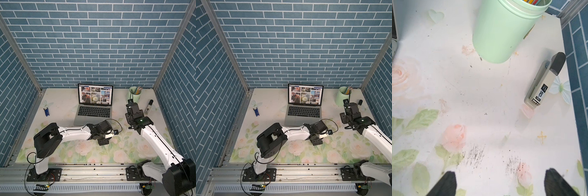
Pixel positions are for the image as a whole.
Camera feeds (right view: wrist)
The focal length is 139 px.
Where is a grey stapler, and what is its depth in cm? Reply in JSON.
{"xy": [543, 81], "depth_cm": 33.0}
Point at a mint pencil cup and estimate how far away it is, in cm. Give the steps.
Pixel: (503, 27)
Opposite edges: (480, 6), (536, 22)
Apparent size = sqrt((536 - 480)**2 + (22 - 6)**2) = 58 px
Real size ~ 10.6 cm
Depth = focal length * real size / apparent size = 139 * 10.6 / 58 = 25.4 cm
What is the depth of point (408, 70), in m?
0.27
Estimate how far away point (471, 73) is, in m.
0.31
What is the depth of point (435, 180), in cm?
23.3
